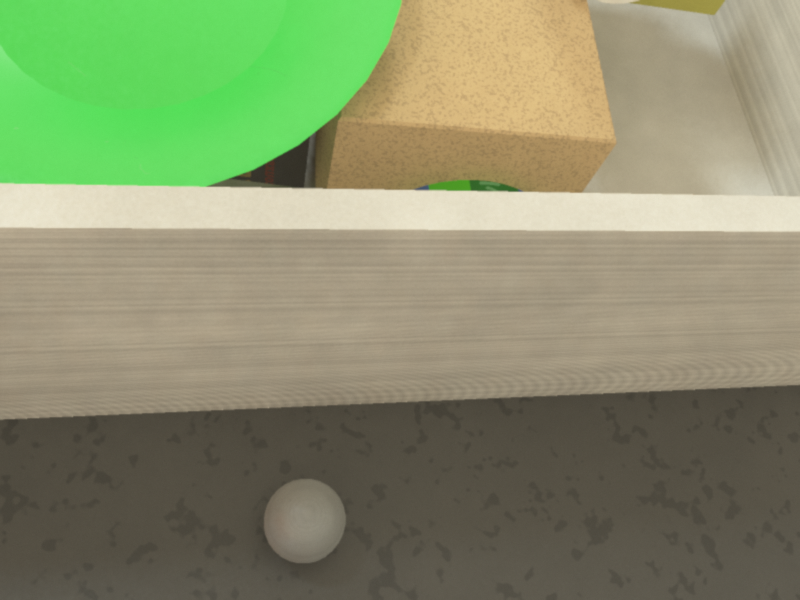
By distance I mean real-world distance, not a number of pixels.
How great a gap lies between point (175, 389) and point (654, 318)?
147 mm

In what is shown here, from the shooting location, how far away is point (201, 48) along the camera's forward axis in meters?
0.215

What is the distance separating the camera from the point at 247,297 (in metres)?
0.179

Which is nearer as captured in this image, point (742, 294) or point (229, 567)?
point (742, 294)

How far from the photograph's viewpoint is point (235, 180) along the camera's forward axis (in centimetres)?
29.2

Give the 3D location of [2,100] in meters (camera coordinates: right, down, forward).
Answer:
(-0.106, -0.053, 0.198)

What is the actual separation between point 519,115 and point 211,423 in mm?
142

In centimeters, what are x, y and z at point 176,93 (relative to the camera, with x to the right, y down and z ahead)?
(-6.3, -5.8, 21.0)

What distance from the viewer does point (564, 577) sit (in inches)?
9.88

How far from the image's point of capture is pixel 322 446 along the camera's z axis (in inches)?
10.06

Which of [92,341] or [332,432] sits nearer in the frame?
[92,341]

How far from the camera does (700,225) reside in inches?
6.77

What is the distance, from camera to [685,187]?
1.089 ft

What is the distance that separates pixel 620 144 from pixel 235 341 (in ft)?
0.698

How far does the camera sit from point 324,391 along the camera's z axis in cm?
24.8

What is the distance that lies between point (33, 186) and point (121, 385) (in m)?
0.092

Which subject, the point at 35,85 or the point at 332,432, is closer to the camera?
the point at 35,85
